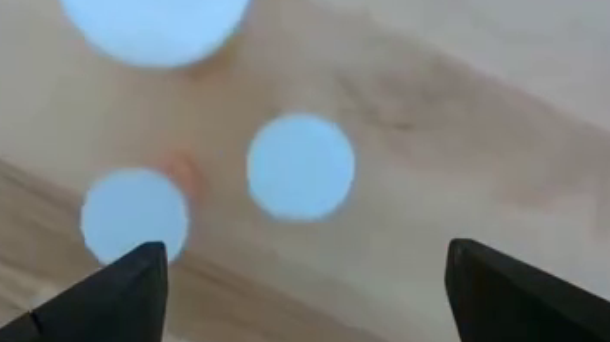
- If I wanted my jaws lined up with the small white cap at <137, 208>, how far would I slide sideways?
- left by 1.6 inches
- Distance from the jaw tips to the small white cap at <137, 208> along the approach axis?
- 1.2 inches
